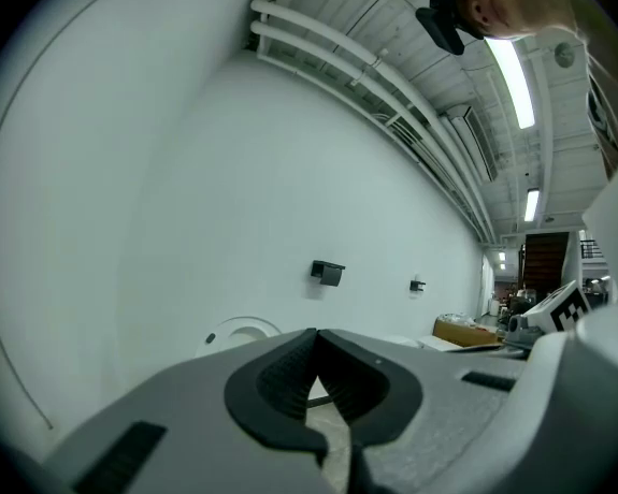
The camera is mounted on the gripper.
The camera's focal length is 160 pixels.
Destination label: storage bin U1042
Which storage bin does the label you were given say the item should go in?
The label says it should go in storage bin U1042.
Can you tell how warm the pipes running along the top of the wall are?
No, I can't tell their temperature from a photo.
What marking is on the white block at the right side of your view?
A black-and-white square pattern
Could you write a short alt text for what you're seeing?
Wide-angle view past a gripper toward a tall white wall with small black fixtures, beneath a ceiling with pipes and bright lights.
Need to know how much deeper pixel (411, 245) is than the point seen at (242, 331). Measure in centimeters.
Estimated 89.6 cm.
